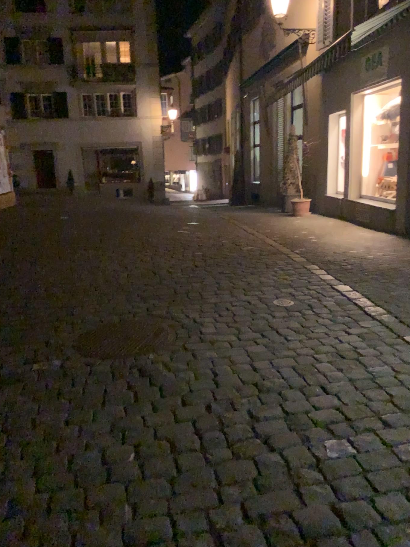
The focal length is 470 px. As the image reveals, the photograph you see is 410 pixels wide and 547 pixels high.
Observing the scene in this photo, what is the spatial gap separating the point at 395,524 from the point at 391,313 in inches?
92.0

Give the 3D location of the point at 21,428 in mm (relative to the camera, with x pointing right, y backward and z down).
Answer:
(-947, -2452, 797)

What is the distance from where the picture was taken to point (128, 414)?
256cm

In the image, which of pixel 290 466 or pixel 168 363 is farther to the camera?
pixel 168 363

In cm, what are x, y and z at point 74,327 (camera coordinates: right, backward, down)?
(-103, -378, 43)

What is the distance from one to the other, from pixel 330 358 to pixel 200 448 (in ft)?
4.10

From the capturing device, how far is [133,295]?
4551 mm

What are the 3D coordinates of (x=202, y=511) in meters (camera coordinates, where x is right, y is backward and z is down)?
(-0.01, -1.88, 0.94)

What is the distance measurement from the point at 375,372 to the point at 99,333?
1.99 metres

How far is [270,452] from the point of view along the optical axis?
2.20m

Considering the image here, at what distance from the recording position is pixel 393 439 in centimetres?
223

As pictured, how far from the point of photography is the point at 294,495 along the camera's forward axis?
1923mm

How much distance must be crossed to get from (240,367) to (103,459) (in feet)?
3.73

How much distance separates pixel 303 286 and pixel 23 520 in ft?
11.3

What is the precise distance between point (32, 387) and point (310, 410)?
1.63 m

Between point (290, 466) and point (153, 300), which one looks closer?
point (290, 466)

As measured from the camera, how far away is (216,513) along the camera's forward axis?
6.11 feet

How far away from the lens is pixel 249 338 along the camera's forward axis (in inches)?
139

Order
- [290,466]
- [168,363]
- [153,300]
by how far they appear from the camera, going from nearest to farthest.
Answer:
[290,466], [168,363], [153,300]

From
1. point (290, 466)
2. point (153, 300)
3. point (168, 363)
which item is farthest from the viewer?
point (153, 300)

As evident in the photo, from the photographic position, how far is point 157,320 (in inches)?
154

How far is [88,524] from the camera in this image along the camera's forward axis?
1818 mm
